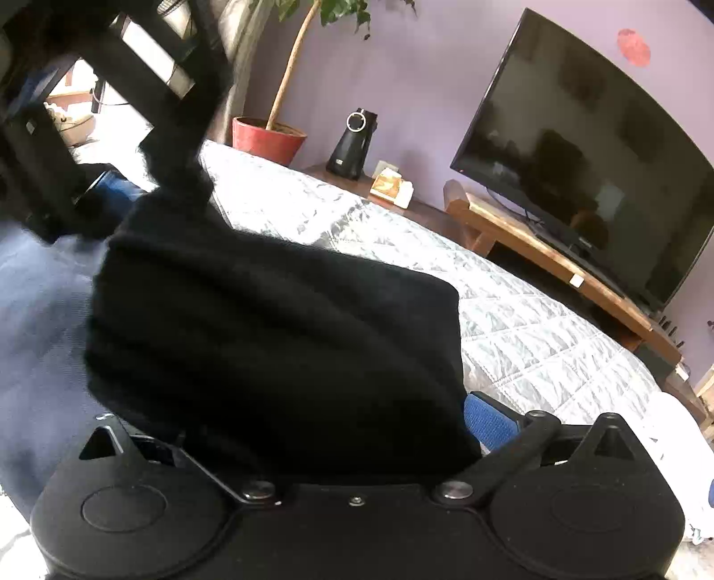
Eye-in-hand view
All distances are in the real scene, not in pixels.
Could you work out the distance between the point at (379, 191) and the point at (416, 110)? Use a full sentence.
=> The distance from the point at (379, 191) to the point at (416, 110) is 43.5 cm.
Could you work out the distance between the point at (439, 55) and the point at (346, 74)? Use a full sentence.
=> The distance from the point at (439, 55) to the point at (346, 74) is 37.9 cm.
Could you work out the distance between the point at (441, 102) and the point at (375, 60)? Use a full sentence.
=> The distance from the point at (441, 102) to the point at (375, 60) is 31.3 cm.
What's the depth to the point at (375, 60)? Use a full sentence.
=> The point at (375, 60) lies at roughly 104.8 cm from the camera.
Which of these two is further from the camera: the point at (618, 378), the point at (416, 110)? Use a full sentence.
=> Given the point at (618, 378) and the point at (416, 110), the farther one from the lens is the point at (416, 110).
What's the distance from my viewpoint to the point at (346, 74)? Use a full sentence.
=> Measured from the camera, the point at (346, 74) is 110.1 cm away.
